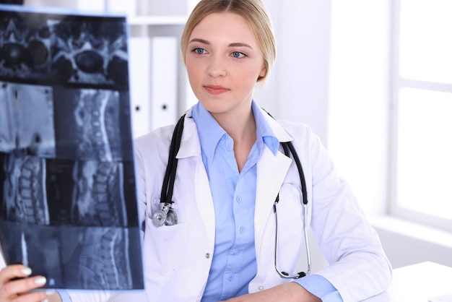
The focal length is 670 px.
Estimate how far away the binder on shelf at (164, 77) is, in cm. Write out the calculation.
Endpoints: (164, 37), (163, 126)
Physical size: about 33.2 cm
Size in pixels = sqrt((164 - 163)^2 + (126 - 37)^2) = 89 px
Depth = focal length * physical size / size in pixels = 670 * 33.2 / 89 = 249.9 cm
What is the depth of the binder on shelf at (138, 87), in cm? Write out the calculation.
Endpoints: (140, 37), (140, 135)
Physical size: about 36.0 cm
Size in pixels = 135 - 37 = 98 px
Depth = focal length * physical size / size in pixels = 670 * 36.0 / 98 = 246.1 cm
